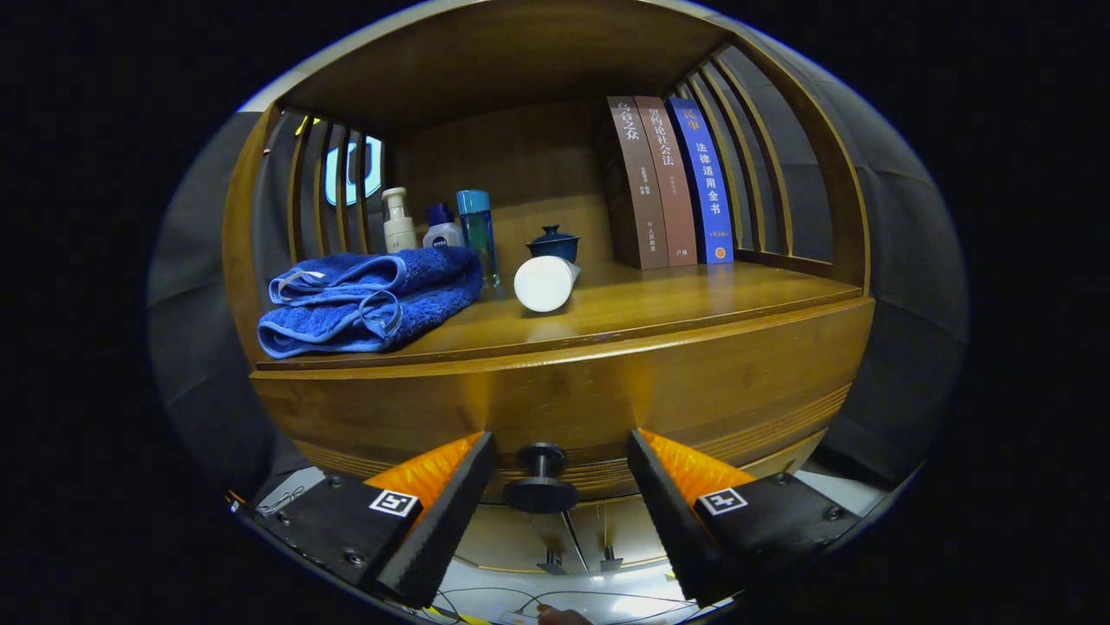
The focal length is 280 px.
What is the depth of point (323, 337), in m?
0.138
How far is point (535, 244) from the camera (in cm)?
34.7
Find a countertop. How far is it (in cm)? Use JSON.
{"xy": [694, 300], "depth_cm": 16.0}
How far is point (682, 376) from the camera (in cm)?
12.2
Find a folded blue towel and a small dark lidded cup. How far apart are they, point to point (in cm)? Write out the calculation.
Folded blue towel: pixel (368, 300), depth ≈ 13.8 cm
Small dark lidded cup: pixel (552, 244), depth ≈ 34.0 cm
Offset across the image ≈ 14.1 cm
Depth offset = 34.0 - 13.8 = 20.2 cm
Distance = √(offset across the image² + depth offset²) = √(14.1² + 20.2²) = 24.6 cm
